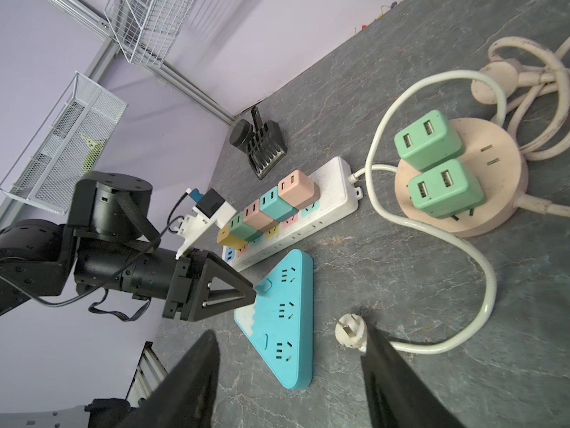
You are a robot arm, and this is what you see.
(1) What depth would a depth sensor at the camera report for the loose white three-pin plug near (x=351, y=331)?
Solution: It's about 239 mm away.
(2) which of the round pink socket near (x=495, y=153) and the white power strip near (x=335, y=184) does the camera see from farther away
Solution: It's the white power strip.
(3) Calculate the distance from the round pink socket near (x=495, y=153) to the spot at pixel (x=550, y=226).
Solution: My estimate is 65 mm.
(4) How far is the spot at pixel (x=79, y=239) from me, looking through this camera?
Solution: Approximately 269 mm.
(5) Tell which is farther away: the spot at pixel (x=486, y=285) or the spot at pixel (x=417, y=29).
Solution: The spot at pixel (x=417, y=29) is more distant.
